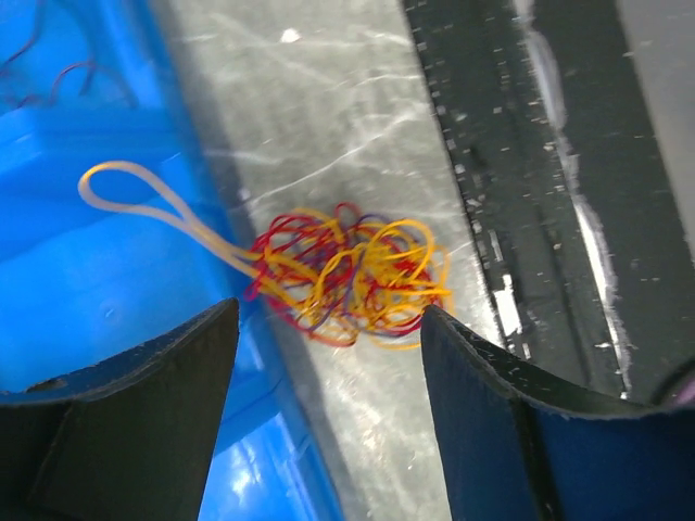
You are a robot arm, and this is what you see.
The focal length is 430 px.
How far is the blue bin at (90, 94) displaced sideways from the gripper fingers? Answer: 17.2 cm to the left
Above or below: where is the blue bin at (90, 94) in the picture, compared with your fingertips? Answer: Above
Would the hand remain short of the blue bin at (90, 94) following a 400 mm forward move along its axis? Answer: No
